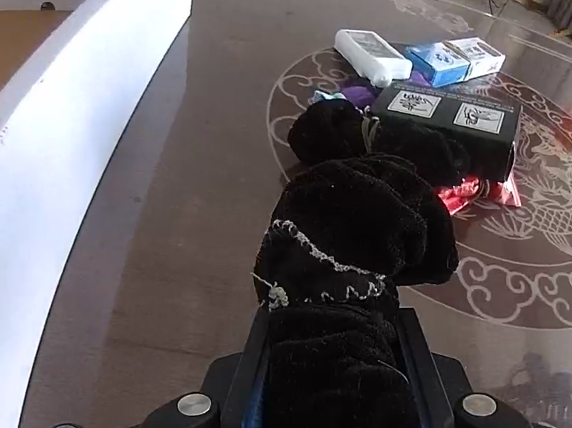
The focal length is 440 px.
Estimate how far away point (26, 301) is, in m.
0.165
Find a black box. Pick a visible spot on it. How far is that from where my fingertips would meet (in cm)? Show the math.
Where the fingertips would meet: at (329, 324), depth ≈ 13.1 cm
Black box: at (483, 124), depth ≈ 28.8 cm
Ahead = object depth − fingertip depth = 28.8 − 13.1 = 15.7 cm
Right of the fingertips ≈ 10.6 cm
Down from the fingertips ≈ -9.3 cm
Total distance = √(ahead² + right² + down²) = √(15.7² + 10.6² + (-9.3)²) = 21.1 cm
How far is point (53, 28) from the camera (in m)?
0.340
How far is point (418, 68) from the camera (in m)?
0.407
